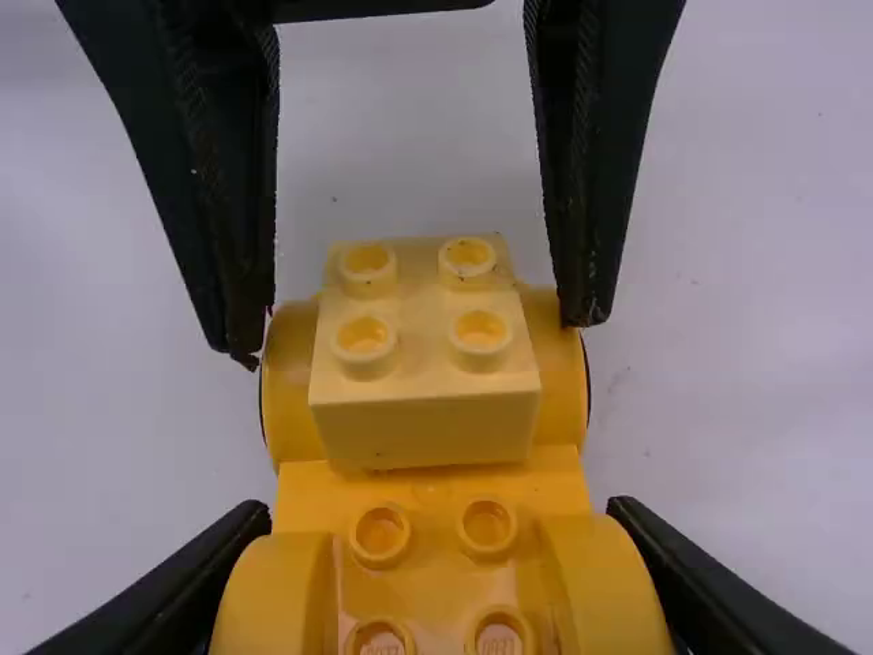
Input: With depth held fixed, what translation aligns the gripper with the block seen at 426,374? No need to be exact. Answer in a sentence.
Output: Adjust 0 centimetres to the left and 3 centimetres up.
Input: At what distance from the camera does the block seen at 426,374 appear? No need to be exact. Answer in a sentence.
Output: That's 8 centimetres.
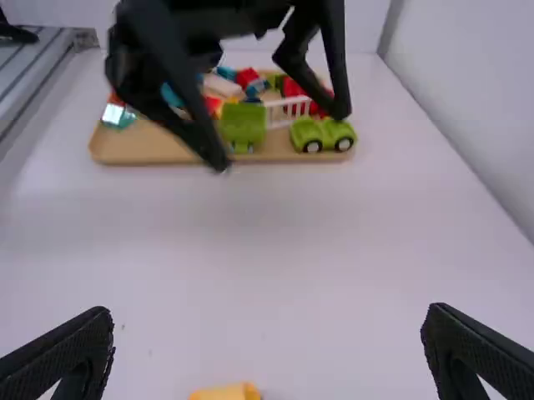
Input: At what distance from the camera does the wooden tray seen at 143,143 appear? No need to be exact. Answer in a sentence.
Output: That's 47 centimetres.
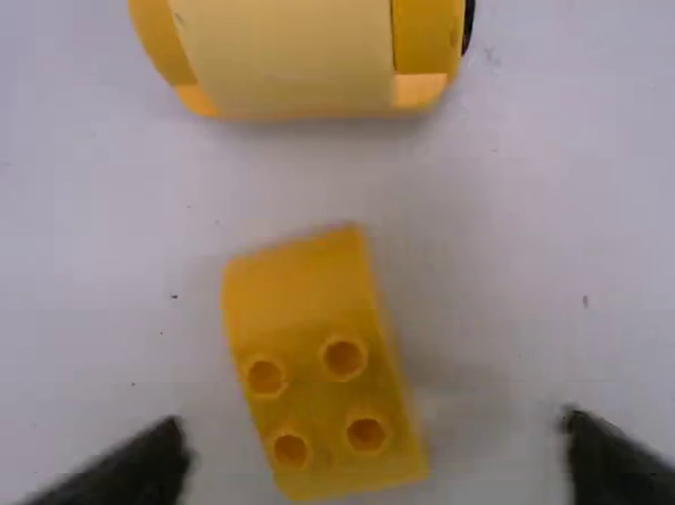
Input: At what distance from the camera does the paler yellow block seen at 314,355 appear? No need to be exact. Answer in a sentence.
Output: That's 9 centimetres.
